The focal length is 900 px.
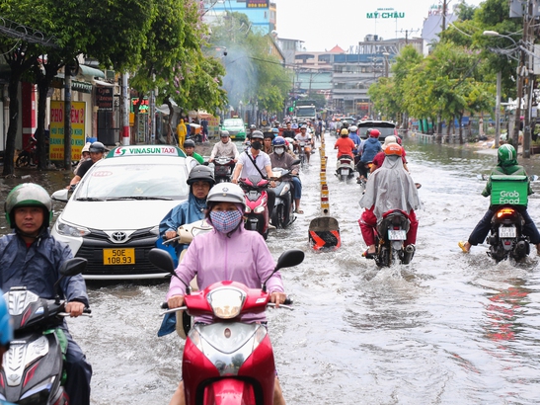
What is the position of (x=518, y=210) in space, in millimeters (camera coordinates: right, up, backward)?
(3273, -110, -11787)

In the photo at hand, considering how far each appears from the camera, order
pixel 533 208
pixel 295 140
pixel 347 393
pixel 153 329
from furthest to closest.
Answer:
pixel 295 140 → pixel 533 208 → pixel 153 329 → pixel 347 393

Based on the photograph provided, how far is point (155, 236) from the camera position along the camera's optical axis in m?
10.3

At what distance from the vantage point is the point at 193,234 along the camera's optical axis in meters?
7.59

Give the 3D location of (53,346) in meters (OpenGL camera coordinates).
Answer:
(-1.02, -0.67, -4.23)

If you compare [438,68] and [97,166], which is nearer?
[97,166]

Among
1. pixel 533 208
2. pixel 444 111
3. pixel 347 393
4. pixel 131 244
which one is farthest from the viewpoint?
pixel 444 111

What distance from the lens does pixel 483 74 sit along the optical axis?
62682 millimetres

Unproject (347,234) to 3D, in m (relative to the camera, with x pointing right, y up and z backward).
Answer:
(1.32, -0.55, -15.43)

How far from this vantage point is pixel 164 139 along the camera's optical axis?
53064 millimetres

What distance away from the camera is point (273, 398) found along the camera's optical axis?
4650mm

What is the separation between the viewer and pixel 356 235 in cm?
1529

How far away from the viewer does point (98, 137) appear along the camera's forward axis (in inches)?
1919

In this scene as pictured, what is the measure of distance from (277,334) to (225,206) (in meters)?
3.38

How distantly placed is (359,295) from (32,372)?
655 cm

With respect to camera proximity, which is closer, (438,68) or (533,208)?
(533,208)

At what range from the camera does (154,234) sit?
33.9 feet

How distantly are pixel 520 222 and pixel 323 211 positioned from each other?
435cm

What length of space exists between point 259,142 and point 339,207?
5.20 metres

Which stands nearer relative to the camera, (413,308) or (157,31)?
(413,308)

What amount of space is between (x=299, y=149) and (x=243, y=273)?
30104 millimetres

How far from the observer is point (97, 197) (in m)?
11.3

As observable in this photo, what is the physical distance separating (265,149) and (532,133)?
34.0 metres
